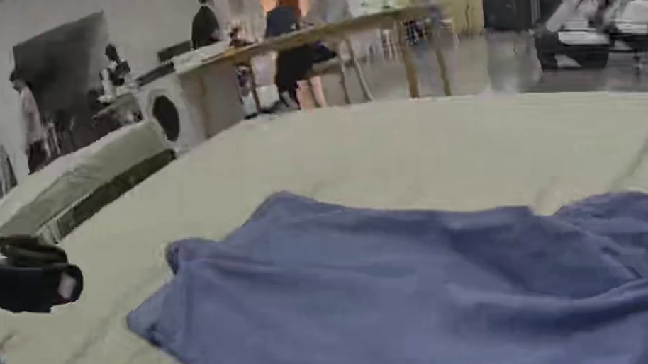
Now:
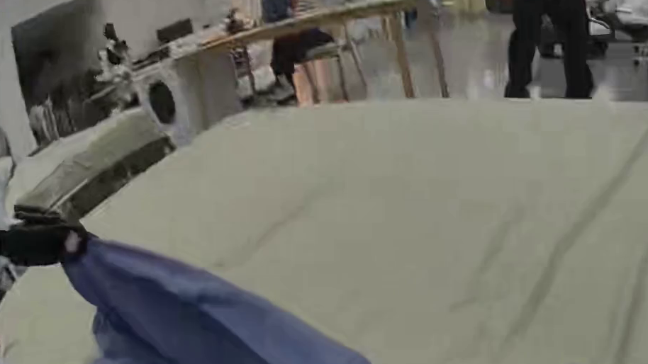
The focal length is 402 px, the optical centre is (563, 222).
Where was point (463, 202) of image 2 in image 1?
[485, 177]
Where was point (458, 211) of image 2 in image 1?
[481, 184]
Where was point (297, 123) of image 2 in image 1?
[304, 124]
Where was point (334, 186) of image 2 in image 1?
[349, 171]
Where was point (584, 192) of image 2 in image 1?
[608, 164]
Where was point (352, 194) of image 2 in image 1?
[369, 177]
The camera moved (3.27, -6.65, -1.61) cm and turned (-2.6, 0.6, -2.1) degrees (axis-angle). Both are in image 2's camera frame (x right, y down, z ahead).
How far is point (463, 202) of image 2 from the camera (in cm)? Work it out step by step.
Same point in image 1: (485, 177)
Lens distortion: small
Corrected for the turn = (485, 177) rotated by (2.6, -0.6, 2.1) degrees = (482, 155)
Shift in y = 155 - 202 = -47 px
Pixels from centre = 155 - 222 = -67 px
Depth = (focal length · move down - pixels from centre · move ahead) / shift = (402 · (-6.65) - (-67) · (-1.61)) / (-47) = (-2673.3 - 107.87) / (-47) = -2781.17 / (-47) = 59.2 cm
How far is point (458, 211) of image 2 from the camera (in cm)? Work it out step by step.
Same point in image 1: (481, 184)
Lens distortion: small
Corrected for the turn = (481, 184) rotated by (2.6, -0.6, 2.1) degrees = (478, 162)
Shift in y = 162 - 211 = -49 px
Pixels from centre = 162 - 222 = -60 px
Depth = (focal length · move down - pixels from centre · move ahead) / shift = (402 · (-6.65) - (-60) · (-1.61)) / (-49) = (-2673.3 - 96.6) / (-49) = -2769.9 / (-49) = 56.5 cm
